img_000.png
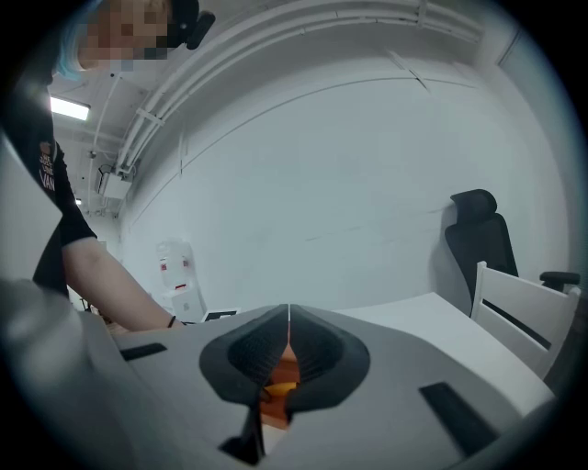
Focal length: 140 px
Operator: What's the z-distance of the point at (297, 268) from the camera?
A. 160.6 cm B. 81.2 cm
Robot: B
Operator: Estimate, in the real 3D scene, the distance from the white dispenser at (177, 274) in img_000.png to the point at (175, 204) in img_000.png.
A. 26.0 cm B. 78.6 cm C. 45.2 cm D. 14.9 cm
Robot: B
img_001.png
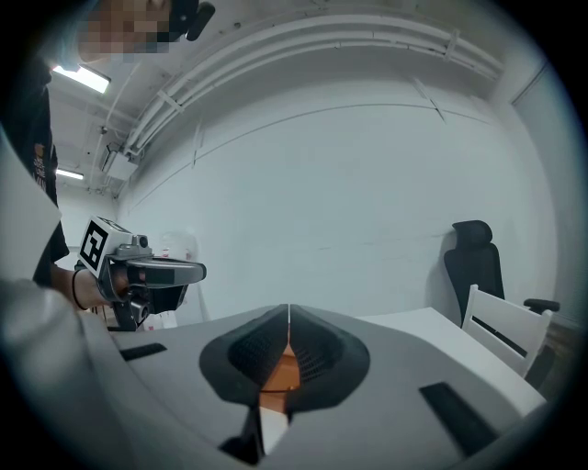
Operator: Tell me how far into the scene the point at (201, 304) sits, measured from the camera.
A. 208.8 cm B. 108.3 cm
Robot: B
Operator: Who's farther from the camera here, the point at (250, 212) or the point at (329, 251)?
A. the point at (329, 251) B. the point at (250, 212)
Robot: B
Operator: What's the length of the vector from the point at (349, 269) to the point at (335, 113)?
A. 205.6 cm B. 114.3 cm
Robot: B
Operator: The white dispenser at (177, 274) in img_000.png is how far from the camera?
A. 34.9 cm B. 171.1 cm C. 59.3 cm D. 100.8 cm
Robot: D
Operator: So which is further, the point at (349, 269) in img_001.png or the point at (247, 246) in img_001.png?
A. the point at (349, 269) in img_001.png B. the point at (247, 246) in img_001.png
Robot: B
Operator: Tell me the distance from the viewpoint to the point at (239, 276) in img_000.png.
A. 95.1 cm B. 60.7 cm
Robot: A
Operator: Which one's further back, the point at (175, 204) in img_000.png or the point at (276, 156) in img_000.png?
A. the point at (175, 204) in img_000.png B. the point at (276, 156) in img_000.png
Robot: A
